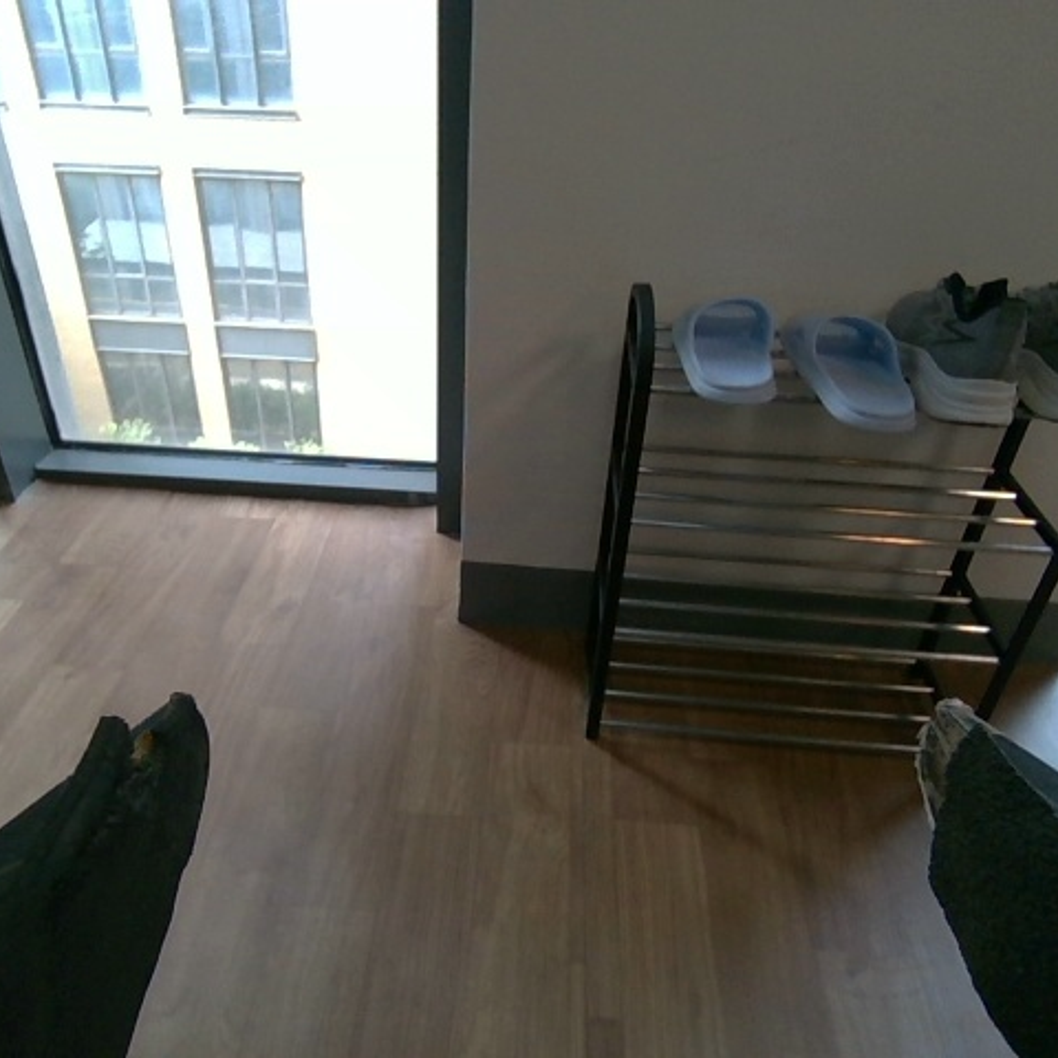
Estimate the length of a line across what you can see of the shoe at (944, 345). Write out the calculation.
True size ~ 11.9 cm
Endpoints: (898, 340), (1016, 354)
Size in pixels = sqrt((1016 - 898)**2 + (354 - 340)**2) = 119 px
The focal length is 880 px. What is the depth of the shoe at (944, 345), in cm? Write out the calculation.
Depth = focal length * true size / size in pixels = 880 * 11.9 / 119 = 88.0 cm
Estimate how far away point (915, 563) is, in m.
1.167
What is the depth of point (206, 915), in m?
0.888
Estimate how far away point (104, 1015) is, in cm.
7.9
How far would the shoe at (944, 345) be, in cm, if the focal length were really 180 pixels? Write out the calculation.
Depth = focal length * true size / size in pixels = 180 * 11.9 / 119 = 18.0 cm
